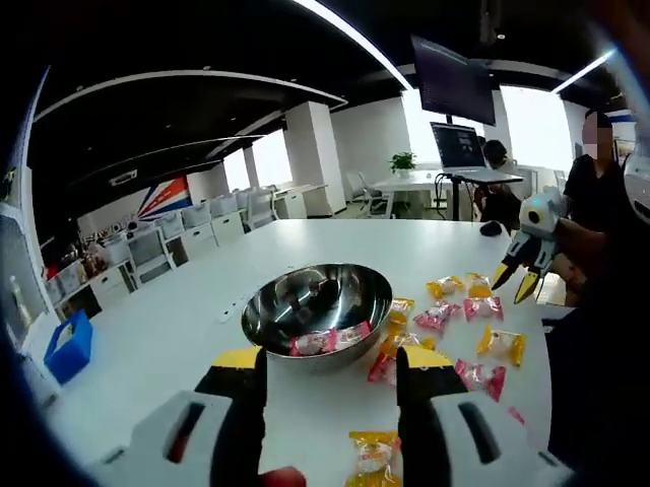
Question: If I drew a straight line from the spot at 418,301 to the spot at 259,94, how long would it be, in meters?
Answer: About 4.115 meters apart.

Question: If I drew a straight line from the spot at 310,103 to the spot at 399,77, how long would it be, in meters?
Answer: About 1.886 meters apart.

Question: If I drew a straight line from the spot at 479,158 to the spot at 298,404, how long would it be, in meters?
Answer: About 1.206 meters apart.

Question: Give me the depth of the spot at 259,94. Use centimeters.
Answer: Roughly 296.6 centimeters from the viewpoint.

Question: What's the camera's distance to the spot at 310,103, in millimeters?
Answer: The depth is 3681 millimeters.

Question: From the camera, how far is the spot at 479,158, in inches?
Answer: Around 33.0 inches.

